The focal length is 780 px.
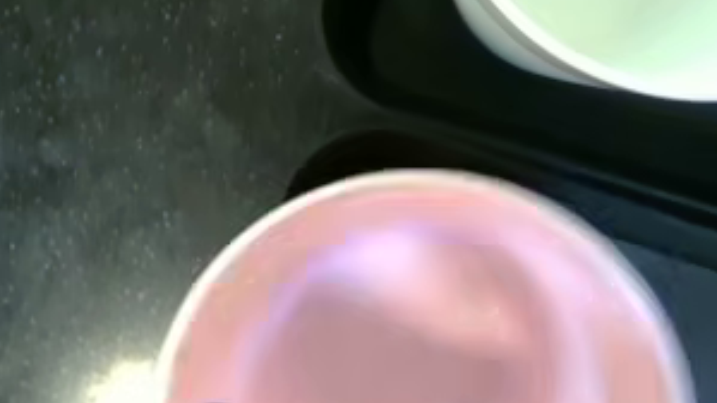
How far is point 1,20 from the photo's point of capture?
0.19 meters

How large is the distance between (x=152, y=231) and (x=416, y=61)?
0.08 metres

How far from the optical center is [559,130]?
0.609 feet

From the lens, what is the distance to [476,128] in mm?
185

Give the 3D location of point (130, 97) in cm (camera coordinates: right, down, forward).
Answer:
(-5.7, -2.6, 19.0)

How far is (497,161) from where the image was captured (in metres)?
0.18

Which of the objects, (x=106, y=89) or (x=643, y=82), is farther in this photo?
(x=106, y=89)

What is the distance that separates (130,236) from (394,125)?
71mm

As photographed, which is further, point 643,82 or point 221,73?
point 221,73

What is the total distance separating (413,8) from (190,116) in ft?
0.20

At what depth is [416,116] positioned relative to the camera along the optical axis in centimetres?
18.7

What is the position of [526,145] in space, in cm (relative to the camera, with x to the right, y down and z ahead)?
(3.8, -1.3, 18.5)

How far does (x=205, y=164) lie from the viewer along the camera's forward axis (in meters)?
0.19

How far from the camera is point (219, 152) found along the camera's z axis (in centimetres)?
19.1

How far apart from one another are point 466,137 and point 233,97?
57mm

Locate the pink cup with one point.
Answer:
(428, 382)

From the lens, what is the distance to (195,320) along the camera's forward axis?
0.11 m
